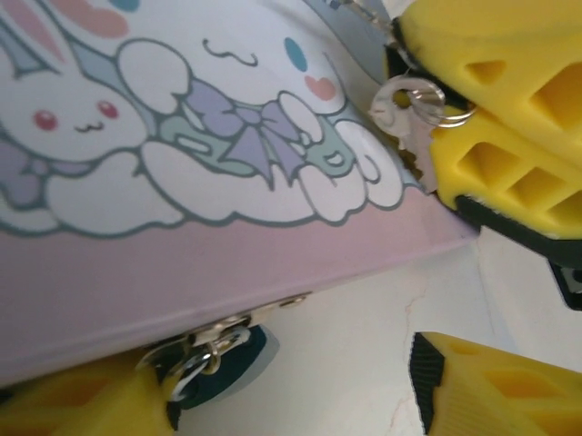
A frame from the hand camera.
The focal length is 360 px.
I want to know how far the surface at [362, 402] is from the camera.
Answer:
14.9 cm
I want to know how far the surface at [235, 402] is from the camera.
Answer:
11.5 cm
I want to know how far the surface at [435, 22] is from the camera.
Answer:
6.7 cm
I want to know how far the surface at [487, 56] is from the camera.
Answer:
6.1 cm
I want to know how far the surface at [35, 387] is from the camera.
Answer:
6.5 cm
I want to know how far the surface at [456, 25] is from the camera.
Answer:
6.5 cm
